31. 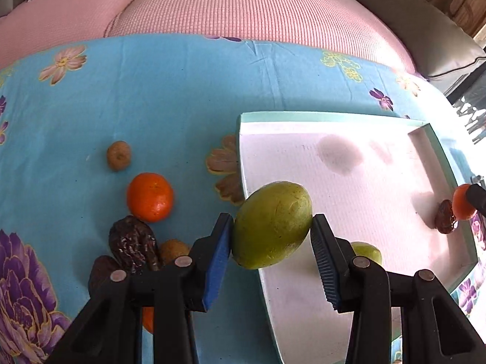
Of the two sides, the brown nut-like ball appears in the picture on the left.
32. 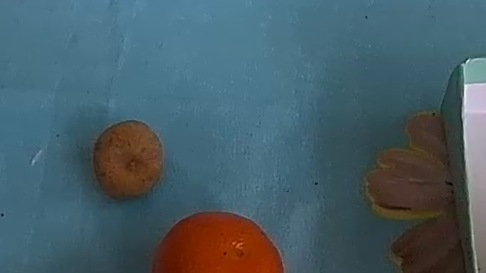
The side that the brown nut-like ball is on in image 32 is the left.
